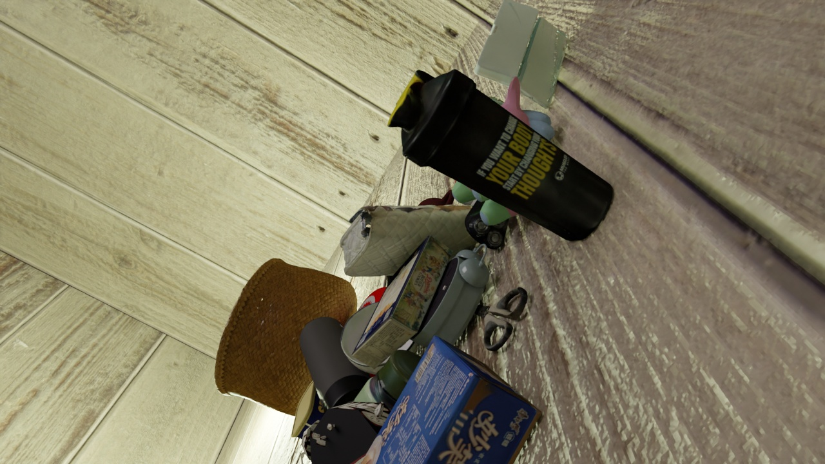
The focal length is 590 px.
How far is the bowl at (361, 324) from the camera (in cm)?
88.5
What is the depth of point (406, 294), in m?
0.780
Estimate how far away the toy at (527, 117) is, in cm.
77.0
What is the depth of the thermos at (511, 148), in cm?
57.2
